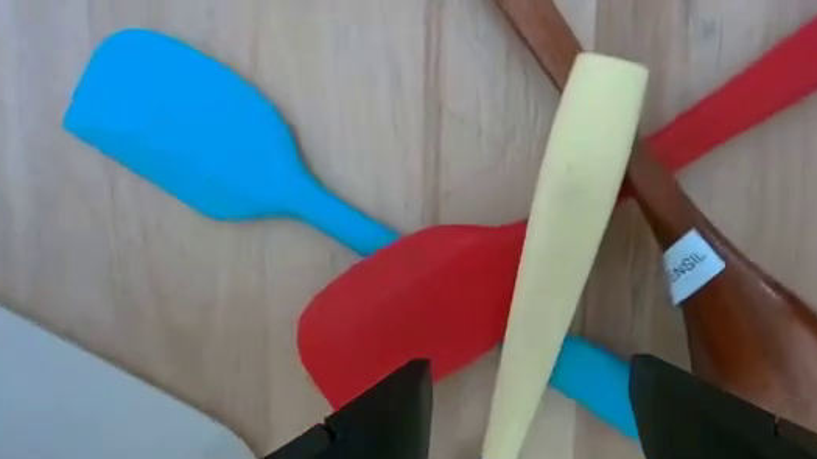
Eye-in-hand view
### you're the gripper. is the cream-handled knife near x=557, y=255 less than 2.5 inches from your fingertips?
Yes

